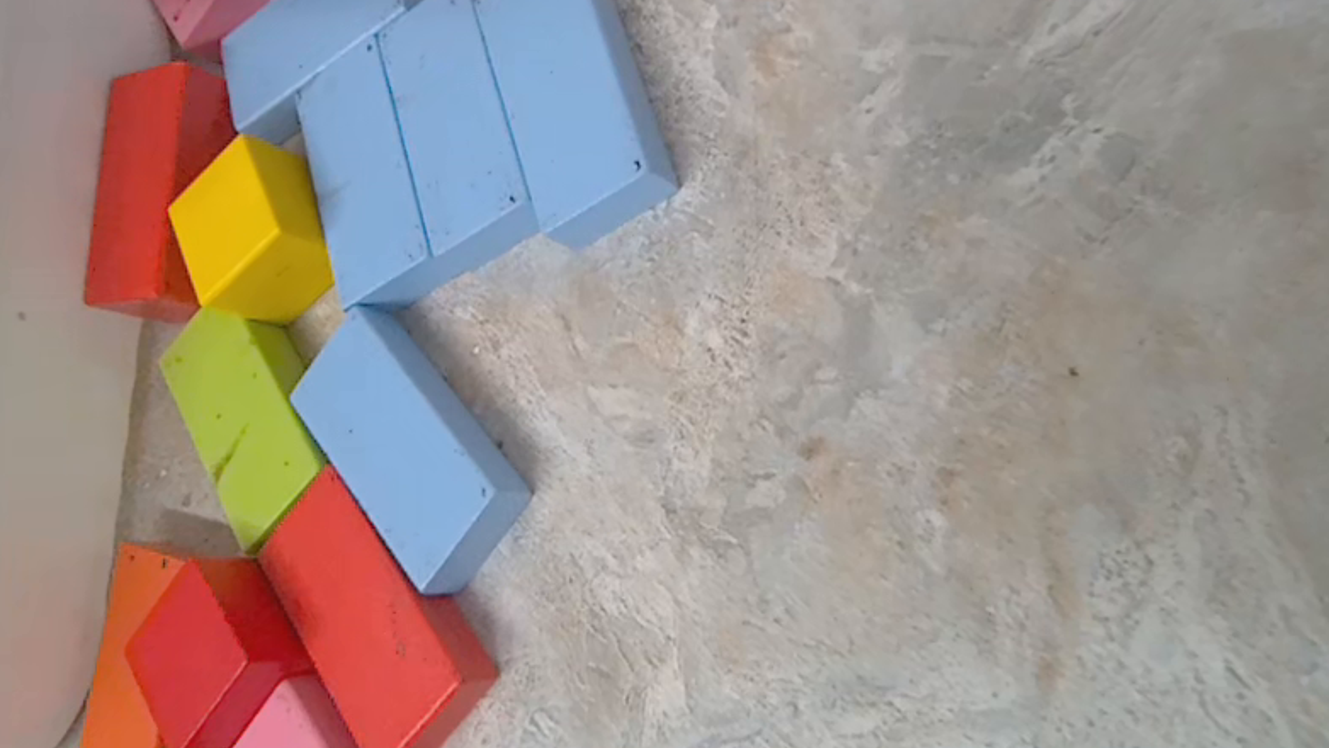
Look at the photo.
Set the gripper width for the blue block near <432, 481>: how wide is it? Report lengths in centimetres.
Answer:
3.4 cm
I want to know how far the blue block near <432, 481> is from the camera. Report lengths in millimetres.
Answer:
257 mm
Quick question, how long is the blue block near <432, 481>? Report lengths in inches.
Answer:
2.5 in
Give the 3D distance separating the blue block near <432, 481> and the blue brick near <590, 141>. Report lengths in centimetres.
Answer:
7.9 cm
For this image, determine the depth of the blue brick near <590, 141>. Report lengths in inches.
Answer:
10.0 in
